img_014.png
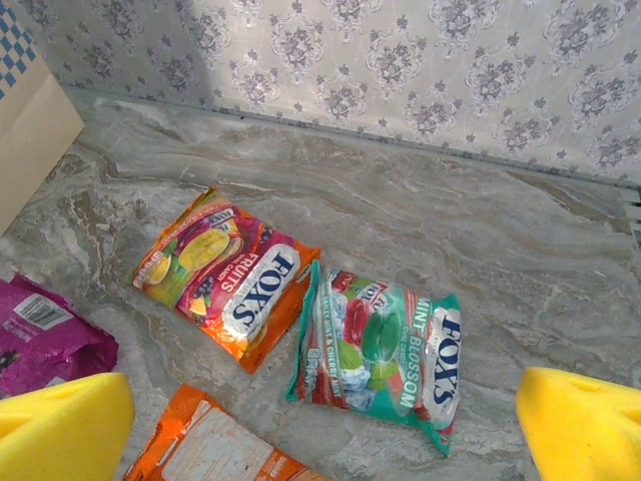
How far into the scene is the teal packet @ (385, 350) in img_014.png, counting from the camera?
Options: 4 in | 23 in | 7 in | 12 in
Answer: 12 in
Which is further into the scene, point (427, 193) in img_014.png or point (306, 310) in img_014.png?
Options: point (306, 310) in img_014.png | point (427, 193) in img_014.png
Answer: point (427, 193) in img_014.png
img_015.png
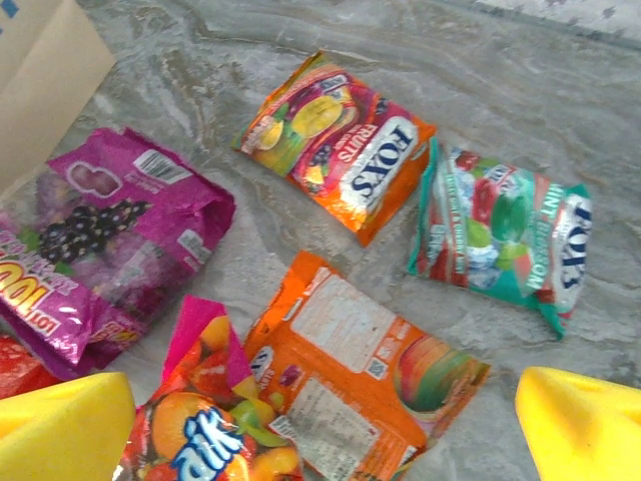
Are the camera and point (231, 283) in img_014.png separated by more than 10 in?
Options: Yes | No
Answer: Yes
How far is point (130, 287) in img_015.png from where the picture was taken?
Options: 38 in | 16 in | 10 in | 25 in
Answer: 10 in
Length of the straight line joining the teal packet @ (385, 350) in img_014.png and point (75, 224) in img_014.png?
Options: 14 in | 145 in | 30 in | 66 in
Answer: 14 in
